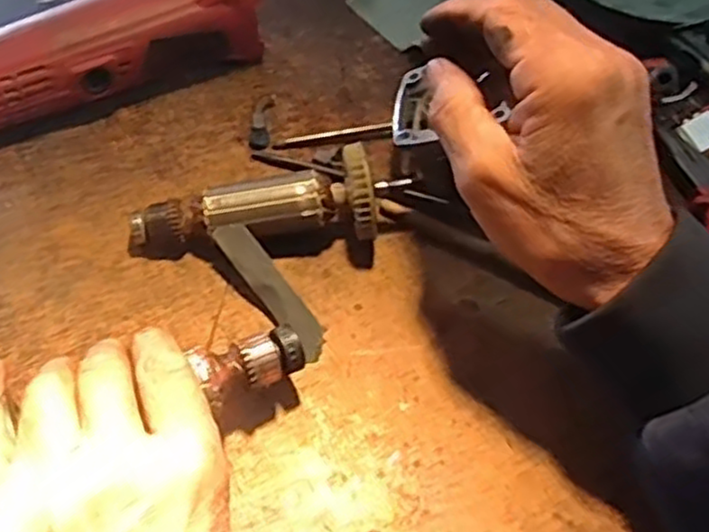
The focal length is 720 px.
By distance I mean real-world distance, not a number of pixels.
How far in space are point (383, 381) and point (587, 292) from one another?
0.11 m

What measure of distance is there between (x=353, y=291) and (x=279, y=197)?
2.45 inches

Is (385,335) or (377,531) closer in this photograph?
(377,531)

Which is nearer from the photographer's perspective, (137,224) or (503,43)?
(503,43)

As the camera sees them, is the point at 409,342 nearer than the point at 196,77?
Yes

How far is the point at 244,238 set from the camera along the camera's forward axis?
0.37m

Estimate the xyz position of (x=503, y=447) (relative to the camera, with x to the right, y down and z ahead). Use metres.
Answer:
(0.065, 0.080, 0.338)

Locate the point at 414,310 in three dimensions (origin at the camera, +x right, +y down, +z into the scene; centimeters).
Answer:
(3.0, 2.2, 37.6)

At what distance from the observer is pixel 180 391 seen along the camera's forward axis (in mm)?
265

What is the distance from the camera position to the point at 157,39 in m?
0.42

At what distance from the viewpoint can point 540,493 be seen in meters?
0.33

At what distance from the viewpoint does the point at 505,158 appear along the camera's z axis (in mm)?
278

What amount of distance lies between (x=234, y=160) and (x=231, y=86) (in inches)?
2.66

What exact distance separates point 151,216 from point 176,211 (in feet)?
0.04

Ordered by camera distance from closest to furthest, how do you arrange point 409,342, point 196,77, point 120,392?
point 120,392, point 409,342, point 196,77

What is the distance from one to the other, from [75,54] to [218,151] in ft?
0.34

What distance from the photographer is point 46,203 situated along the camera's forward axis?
40.0 cm

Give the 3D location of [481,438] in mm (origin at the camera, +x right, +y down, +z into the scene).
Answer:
(56, 77, 340)

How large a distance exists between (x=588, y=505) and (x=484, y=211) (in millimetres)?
135

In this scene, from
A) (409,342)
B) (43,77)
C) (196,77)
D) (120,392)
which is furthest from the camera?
(196,77)

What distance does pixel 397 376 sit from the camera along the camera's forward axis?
1.163 ft

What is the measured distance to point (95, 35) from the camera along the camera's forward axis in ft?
1.34

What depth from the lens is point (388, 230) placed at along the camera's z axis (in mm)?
403
